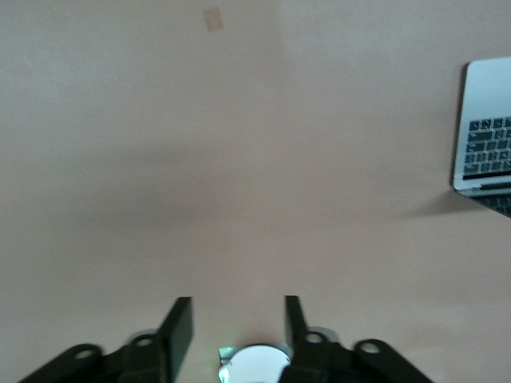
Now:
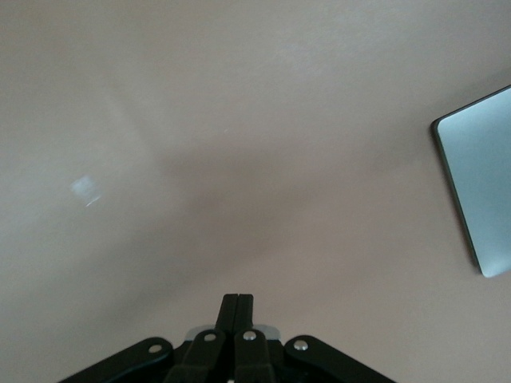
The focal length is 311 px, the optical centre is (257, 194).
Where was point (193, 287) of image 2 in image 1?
[263, 123]
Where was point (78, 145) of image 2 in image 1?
out of view
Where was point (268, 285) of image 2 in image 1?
[315, 140]
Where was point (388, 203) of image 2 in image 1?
[417, 109]
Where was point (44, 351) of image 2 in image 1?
[131, 135]
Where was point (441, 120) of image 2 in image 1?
[475, 61]
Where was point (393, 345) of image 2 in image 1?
[377, 219]
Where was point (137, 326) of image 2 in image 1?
[209, 140]
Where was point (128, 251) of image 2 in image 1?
[230, 77]
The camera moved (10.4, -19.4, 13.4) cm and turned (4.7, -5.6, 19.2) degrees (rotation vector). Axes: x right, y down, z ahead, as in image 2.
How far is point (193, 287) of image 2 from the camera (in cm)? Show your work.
Same point in image 1: (263, 123)
Lens distortion: small
Corrected for the turn = (263, 123) rotated by (-4.7, 5.6, -19.2) degrees = (273, 146)
Parallax in y = 146 - 287 = -141 px
Pixels from centre = 146 - 194 = -48 px
Depth = (focal length * move down - pixels from centre * move ahead) / parallax = (311 * (-19.4) - (-48) * 13.4) / (-141) = (-6033.4 - (-643.2)) / (-141) = -5390.2 / (-141) = 38.2 cm
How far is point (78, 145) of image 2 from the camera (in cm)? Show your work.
Same point in image 1: out of view, so can't triangulate
Depth by eye ~ 32.7 cm
